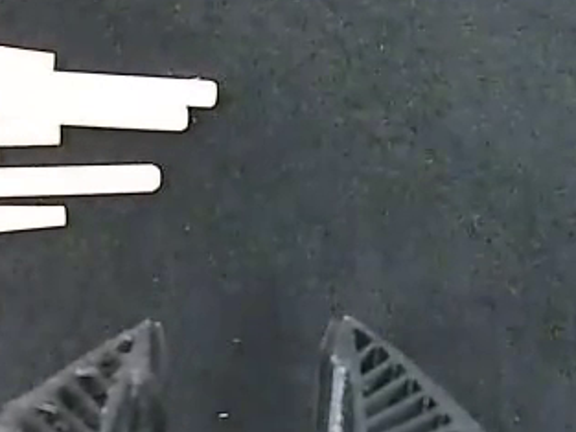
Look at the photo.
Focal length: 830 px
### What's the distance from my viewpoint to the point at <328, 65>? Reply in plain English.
The point at <328, 65> has a depth from the camera of 7.8in.

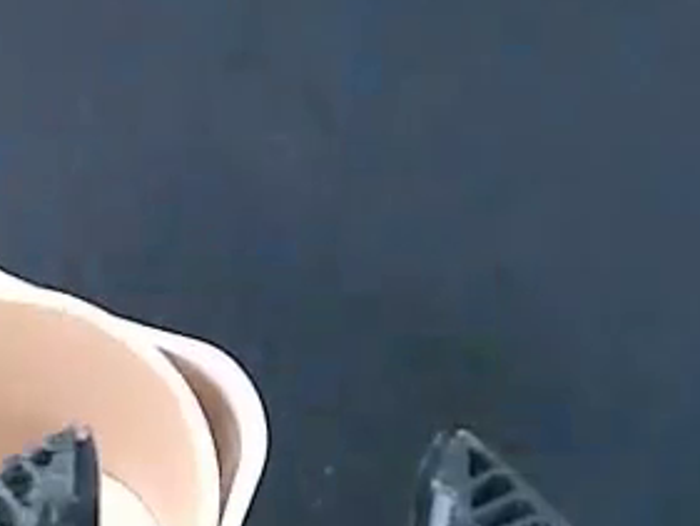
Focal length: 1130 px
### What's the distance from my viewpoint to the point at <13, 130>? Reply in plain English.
The point at <13, 130> has a depth from the camera of 13.8in.

